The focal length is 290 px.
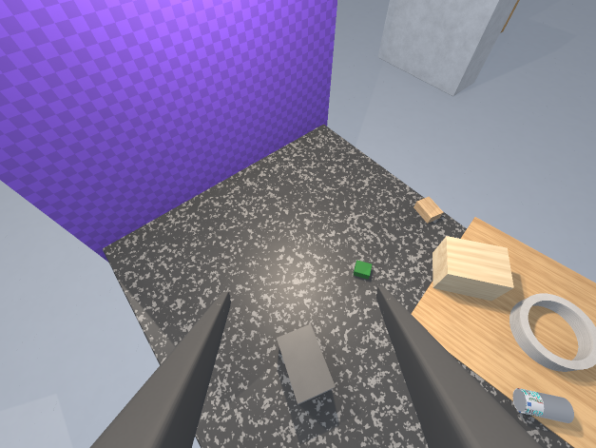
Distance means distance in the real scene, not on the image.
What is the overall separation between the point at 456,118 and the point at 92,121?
81.76 inches

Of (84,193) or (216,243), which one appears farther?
(216,243)

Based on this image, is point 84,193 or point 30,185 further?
point 84,193

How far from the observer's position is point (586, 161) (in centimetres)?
164.1

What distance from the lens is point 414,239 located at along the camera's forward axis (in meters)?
0.481

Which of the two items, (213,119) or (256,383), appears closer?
(256,383)

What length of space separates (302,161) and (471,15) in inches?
72.00

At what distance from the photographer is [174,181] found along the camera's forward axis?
0.485m

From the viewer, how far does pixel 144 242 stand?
48.6 centimetres

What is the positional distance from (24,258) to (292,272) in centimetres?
157.5

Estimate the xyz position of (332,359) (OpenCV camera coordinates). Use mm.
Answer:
(46, 181, 383)

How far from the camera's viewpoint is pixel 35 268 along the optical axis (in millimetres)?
1325

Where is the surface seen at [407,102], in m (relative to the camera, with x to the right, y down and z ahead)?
(0.758, -0.844, 1.972)

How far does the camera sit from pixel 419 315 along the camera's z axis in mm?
410

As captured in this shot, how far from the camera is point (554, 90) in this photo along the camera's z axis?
6.624 ft

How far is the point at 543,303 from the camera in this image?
406 mm

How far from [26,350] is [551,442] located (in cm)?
160.3
